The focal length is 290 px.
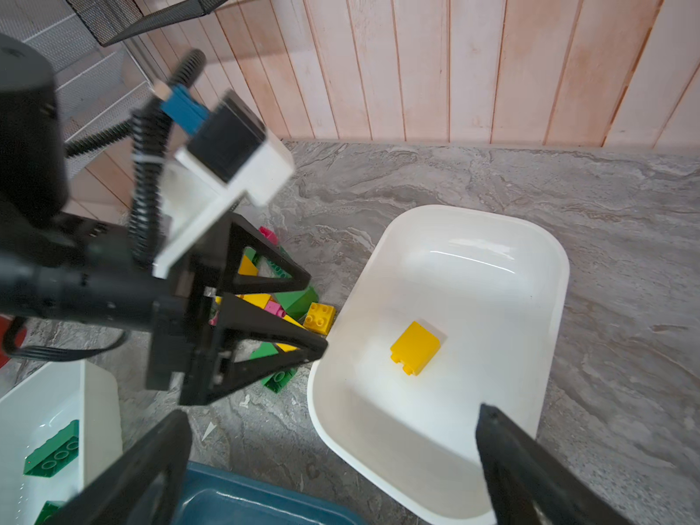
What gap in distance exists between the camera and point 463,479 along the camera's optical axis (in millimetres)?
241

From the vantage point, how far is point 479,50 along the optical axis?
40.2 centimetres

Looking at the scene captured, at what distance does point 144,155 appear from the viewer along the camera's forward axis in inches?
4.35

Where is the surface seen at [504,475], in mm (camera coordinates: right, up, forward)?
(43, -56, 87)

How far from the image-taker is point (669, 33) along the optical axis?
0.324 meters

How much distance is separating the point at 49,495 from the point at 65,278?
0.379 metres

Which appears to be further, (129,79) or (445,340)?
(129,79)

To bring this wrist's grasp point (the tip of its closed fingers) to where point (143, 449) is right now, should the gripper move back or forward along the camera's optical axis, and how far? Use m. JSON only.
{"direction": "back", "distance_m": 0.023}

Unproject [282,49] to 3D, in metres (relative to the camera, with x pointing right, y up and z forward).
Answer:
(-0.125, 0.369, 0.526)

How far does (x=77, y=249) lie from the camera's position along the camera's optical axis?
0.456 ft

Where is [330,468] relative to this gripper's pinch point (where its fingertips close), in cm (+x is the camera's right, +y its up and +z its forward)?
(-1.1, -13.0, 18.0)

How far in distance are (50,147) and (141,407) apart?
0.360 meters

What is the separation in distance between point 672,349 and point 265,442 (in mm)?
370

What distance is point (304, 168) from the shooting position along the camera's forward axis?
555 millimetres

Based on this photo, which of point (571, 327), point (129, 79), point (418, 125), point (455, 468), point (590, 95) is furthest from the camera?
point (129, 79)

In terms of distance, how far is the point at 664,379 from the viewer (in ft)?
0.833

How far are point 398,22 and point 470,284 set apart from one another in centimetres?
35.9

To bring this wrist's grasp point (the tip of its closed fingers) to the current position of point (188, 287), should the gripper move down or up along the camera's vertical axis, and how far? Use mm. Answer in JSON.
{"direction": "up", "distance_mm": 37}

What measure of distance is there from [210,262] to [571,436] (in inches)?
11.73

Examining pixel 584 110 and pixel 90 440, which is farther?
pixel 584 110

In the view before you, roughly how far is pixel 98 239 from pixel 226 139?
9.1 centimetres

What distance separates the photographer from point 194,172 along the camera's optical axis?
0.407 ft

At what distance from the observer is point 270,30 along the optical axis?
51.0 centimetres

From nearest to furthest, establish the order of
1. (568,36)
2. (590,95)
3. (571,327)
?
(571,327), (568,36), (590,95)

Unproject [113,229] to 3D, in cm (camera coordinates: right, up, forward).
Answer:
(-13.1, 1.7, 15.3)

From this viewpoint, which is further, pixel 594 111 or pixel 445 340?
pixel 594 111

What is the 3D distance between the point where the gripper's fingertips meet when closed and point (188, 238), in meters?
0.102
